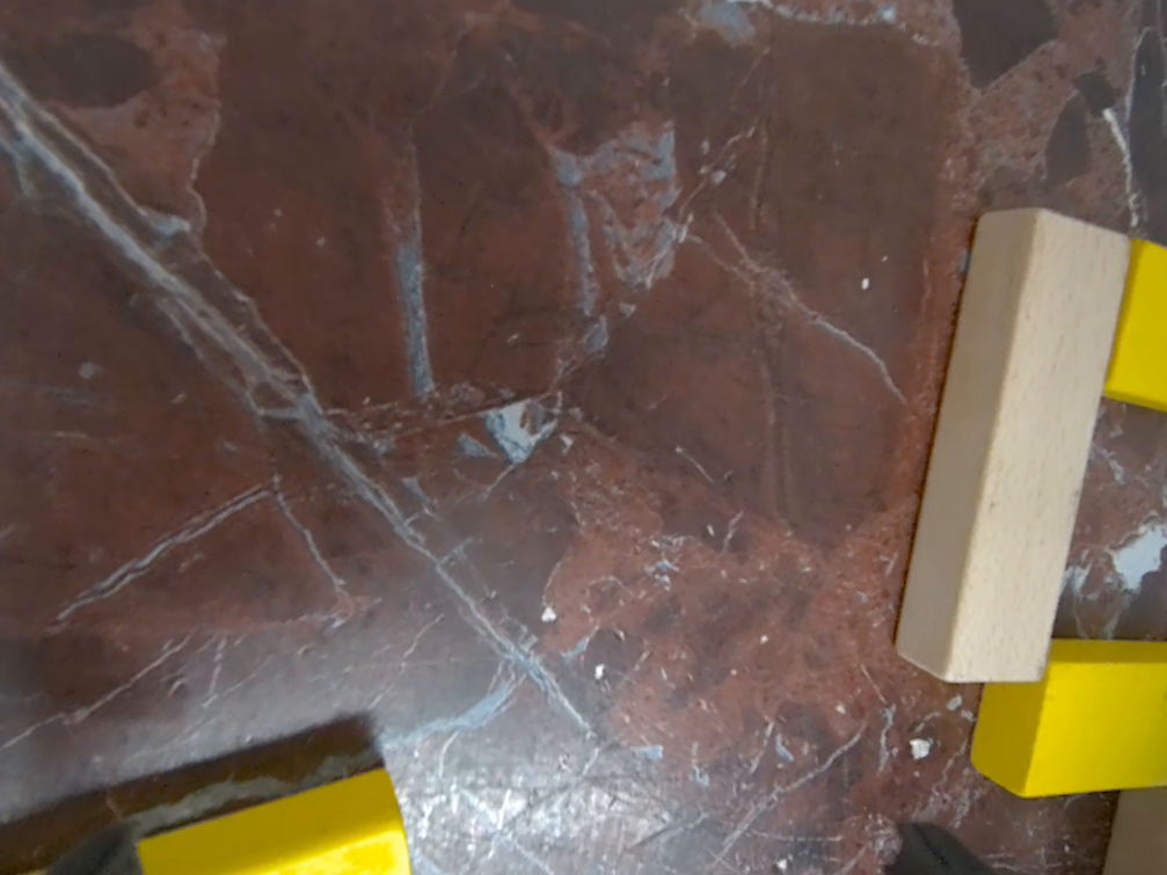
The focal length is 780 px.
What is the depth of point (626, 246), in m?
0.136
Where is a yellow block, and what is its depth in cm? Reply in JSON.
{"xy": [1133, 712], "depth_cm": 18.1}
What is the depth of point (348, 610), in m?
0.128
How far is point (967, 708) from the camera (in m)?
0.182
